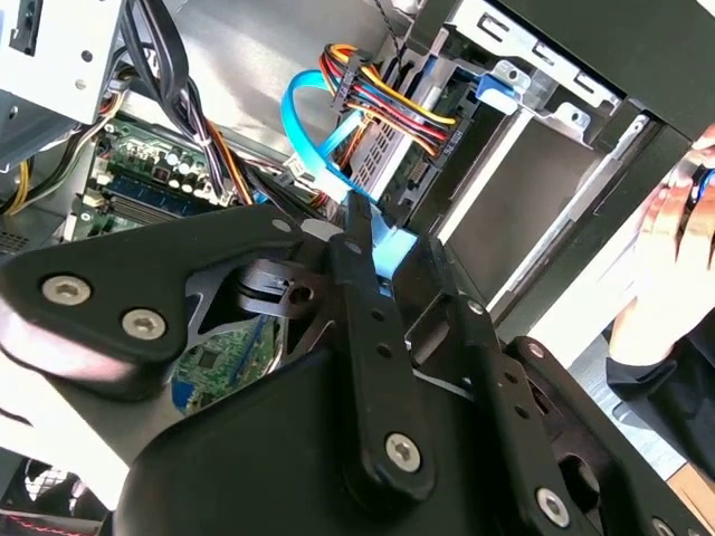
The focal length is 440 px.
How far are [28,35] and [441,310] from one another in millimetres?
159

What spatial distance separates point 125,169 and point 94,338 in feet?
0.96

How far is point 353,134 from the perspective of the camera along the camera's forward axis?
26.7 cm

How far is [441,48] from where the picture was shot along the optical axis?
0.20 meters

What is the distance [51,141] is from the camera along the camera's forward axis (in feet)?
0.68

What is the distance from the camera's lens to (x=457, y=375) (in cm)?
10.4

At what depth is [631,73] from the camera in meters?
0.17

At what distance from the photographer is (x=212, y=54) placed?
0.973 ft

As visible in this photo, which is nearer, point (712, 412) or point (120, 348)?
point (120, 348)

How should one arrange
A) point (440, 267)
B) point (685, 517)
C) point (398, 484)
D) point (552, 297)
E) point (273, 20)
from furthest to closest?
point (273, 20) > point (552, 297) > point (440, 267) > point (685, 517) > point (398, 484)

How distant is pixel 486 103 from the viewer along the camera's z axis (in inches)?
7.30

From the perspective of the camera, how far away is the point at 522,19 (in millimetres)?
155

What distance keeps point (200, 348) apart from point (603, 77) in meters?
0.37

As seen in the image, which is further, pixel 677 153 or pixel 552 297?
pixel 552 297

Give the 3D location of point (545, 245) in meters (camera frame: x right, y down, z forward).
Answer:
(0.090, -0.010, 0.209)

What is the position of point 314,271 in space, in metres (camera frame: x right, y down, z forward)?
(-0.011, 0.002, 0.113)

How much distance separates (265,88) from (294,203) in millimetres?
93

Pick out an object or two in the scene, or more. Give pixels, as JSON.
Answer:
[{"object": "flat light-blue data cable", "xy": [324, 156]}]
